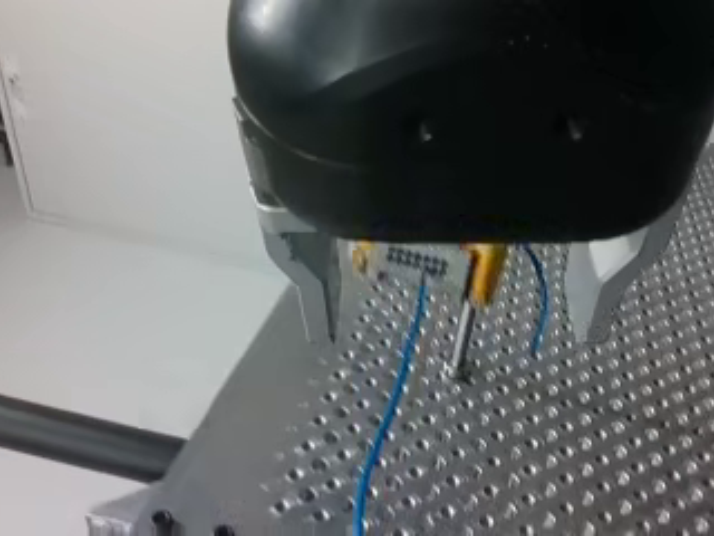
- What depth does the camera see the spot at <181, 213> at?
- approximately 1.70 m
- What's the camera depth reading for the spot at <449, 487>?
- approximately 0.35 m
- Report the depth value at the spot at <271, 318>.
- approximately 0.46 m
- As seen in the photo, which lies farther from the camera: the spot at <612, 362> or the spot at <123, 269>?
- the spot at <123, 269>
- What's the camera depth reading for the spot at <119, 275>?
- approximately 1.65 m
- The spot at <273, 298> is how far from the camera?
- approximately 1.64 m
